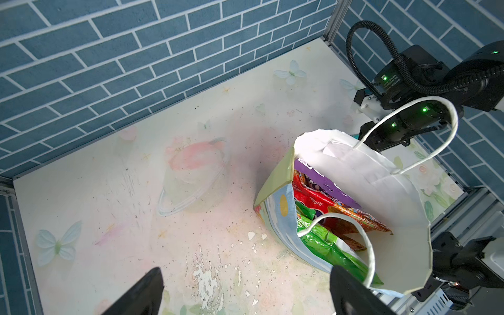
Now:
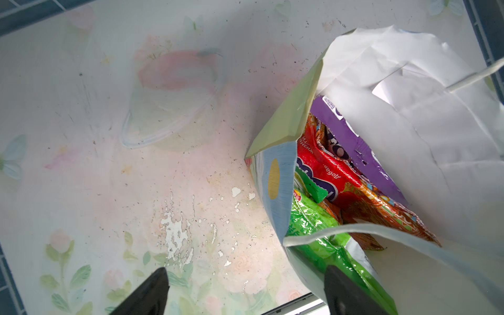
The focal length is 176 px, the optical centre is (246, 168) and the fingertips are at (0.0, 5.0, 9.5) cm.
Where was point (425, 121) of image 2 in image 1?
[354, 163]
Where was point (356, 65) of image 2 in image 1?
[309, 142]
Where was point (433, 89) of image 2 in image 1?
[348, 148]
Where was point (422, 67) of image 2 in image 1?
[339, 140]
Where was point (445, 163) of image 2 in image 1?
[373, 182]
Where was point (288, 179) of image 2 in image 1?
[292, 204]
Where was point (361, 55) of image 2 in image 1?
[311, 139]
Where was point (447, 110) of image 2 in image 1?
[359, 156]
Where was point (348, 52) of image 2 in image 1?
[304, 140]
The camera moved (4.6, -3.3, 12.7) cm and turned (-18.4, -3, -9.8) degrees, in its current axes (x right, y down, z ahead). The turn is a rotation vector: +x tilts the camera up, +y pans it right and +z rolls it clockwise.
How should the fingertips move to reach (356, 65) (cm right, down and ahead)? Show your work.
Same point in image 1: (309, 142)
Lens distortion: small
With the camera's turn undone = (309, 142) rotated by (18.4, 3, 9.8) degrees = (336, 92)
Disparity in y = 92 − 65 = 27 px
Pixels from centre = 92 − 168 = -76 px
Depth = (focal length × move down − pixels from centre × move ahead) / disparity = (176 × (-3.3) − (-76) × 12.7) / 27 = (-580.8 − (-965.2)) / 27 = 384.4 / 27 = 14.2 cm
Right of the camera ≈ 8.9 cm
Down from the camera ≈ -7.8 cm
From the fingertips = (right, down, depth) − fingertips = (8.9, -7.8, 14.2) − (0.0, 5.0, 9.5) = (8.9, -12.8, 4.7) cm
Between the fingers? no
